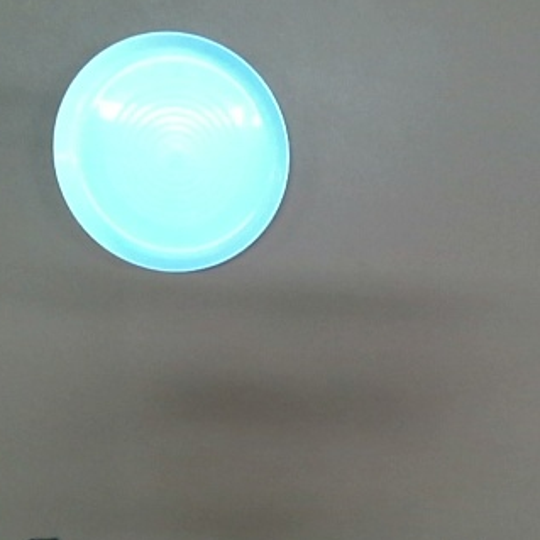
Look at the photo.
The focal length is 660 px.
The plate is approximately 0.186 m in width.
